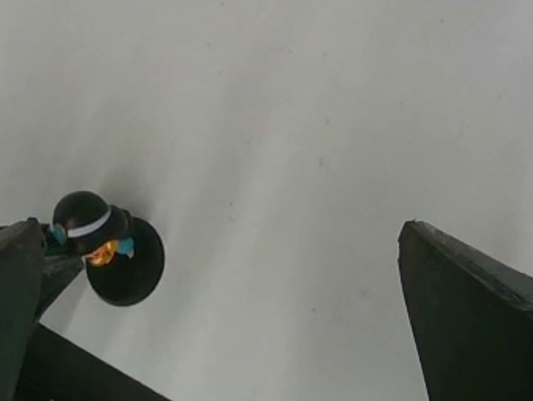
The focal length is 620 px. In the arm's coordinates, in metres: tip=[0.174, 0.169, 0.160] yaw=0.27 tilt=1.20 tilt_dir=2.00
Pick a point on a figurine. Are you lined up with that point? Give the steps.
Figurine: at (120, 250)
Where the gripper would land if lowered straight down: (352, 284)
Gap right in the picture ≈ -0.110 m
Gap up in the picture ≈ 0.020 m
Picture right, in the arm's axes = (cos(yaw), sin(yaw)) = (cos(0.27), sin(0.27)) = (0.964, 0.267)
Picture up, in the arm's axes = (-sin(yaw), cos(yaw)) = (-0.267, 0.964)
Move = gap right × picture right + gap up × picture up = -0.110 × (0.964, 0.267) + 0.020 × (-0.267, 0.964) = (-0.111, -0.010) m
Goal = tip + move = (0.174, 0.169) + (-0.111, -0.010) = (0.063, 0.159) m
Distance to move = √((-0.111)² + (-0.010)²) = 0.111 m
Lined up (within 0.02 m)? 0.111 ≥ 0.02, so no
